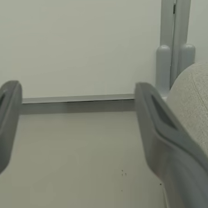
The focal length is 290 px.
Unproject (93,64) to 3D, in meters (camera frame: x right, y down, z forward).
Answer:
(-0.031, -0.118, 0.845)

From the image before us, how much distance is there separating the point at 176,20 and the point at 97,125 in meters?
0.39

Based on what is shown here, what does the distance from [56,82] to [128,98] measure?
0.750ft

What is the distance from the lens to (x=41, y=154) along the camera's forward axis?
2.670 ft

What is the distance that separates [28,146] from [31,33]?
0.33 metres

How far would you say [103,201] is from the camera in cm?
69.0

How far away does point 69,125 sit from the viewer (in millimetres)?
912

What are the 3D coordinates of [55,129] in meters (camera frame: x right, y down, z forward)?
(-0.154, 0.080, 0.906)

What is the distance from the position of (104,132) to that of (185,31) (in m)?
0.37

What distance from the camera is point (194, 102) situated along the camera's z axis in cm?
44.9

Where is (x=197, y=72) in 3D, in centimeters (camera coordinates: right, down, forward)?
(15.5, -5.3, 49.7)

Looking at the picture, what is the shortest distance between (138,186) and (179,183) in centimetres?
66.7

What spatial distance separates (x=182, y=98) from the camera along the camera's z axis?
1.578 feet

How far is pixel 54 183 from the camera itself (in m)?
0.73

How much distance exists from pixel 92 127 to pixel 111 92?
12.5 cm

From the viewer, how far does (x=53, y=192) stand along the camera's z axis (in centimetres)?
71.1

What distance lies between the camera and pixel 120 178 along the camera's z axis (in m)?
0.74

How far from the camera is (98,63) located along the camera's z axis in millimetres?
842
